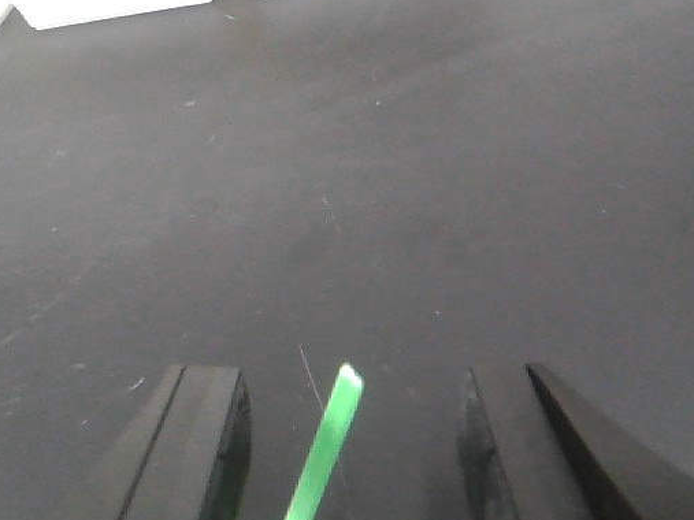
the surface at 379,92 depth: 13 inches.
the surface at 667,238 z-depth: 9 inches.
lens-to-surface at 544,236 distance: 10 inches.
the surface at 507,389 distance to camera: 4 inches.
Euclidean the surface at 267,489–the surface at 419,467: 2 inches.
